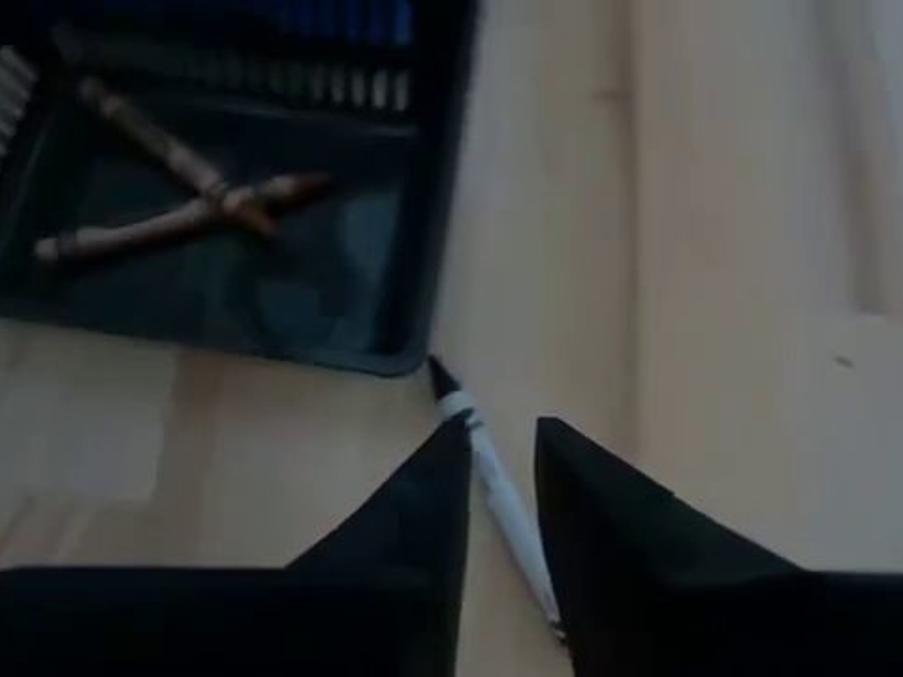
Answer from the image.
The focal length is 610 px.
Ignoring left-right and up-down, how far ahead of the fingers along the approach axis is the black basket at [303, 85]?

0.117 m.

What's the left-right and up-down distance between where the gripper is pointing and the black basket at [303, 85]?

Left by 0.055 m, up by 0.064 m.

